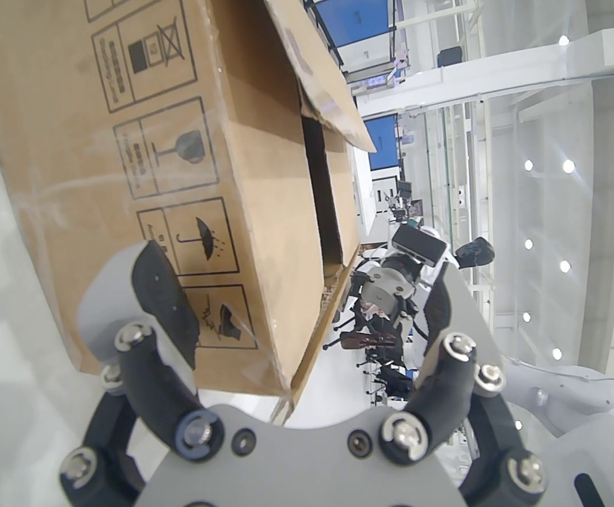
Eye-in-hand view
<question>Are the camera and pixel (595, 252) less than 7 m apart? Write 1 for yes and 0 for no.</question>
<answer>1</answer>
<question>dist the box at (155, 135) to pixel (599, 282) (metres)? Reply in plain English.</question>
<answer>Straight line: 6.58 m.</answer>
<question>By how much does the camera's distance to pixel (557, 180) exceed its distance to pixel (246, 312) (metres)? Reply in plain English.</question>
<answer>Close to 4.67 m.</answer>
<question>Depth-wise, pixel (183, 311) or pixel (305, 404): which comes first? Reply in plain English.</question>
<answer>Should be pixel (183, 311).</answer>
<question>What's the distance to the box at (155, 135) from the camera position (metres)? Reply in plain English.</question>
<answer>0.10 m, roughly.</answer>
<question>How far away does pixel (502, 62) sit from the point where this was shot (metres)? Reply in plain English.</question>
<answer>Roughly 4.17 m from the viewpoint.</answer>
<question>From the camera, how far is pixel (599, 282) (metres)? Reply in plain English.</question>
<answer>It's roughly 4.37 m from the lens.</answer>
